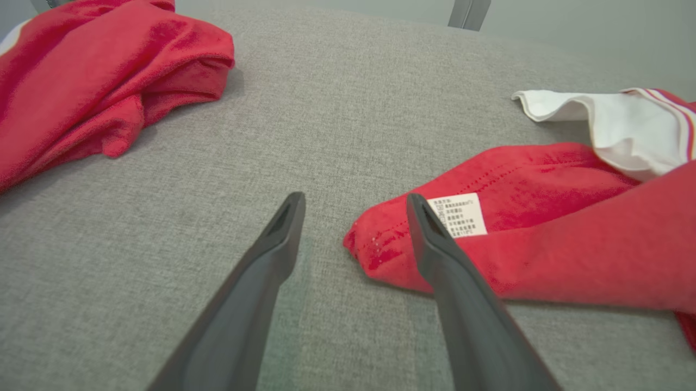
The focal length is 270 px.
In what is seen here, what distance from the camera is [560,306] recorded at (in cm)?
11.1

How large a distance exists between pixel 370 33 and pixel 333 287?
0.247m

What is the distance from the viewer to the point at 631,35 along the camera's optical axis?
52.5 centimetres

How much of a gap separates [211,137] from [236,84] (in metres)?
0.056

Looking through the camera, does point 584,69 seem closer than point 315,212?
No

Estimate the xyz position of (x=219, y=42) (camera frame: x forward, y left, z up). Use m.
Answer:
(0.167, 0.081, 0.092)

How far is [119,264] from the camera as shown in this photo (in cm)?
11.0

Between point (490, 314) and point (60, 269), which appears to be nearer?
point (490, 314)

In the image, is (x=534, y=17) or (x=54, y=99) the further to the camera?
(x=534, y=17)

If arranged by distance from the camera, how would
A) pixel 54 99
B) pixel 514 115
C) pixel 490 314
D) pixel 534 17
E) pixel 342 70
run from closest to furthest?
pixel 490 314 → pixel 54 99 → pixel 514 115 → pixel 342 70 → pixel 534 17

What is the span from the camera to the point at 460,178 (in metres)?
0.138

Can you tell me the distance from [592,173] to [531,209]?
0.042 metres

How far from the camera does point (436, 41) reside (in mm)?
261

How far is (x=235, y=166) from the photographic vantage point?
14.3 cm

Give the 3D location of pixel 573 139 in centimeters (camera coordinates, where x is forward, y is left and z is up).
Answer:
(17.3, -15.2, 3.2)

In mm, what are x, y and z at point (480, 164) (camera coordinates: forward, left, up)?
(139, -71, 12)

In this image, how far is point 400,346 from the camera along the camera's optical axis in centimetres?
10.0

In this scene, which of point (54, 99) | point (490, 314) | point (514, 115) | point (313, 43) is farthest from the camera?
point (313, 43)

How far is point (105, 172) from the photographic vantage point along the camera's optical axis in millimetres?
137

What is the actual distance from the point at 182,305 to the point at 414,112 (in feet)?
0.547

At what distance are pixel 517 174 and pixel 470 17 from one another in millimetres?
597

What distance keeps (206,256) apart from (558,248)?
145 mm

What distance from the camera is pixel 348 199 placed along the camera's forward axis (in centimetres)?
13.5
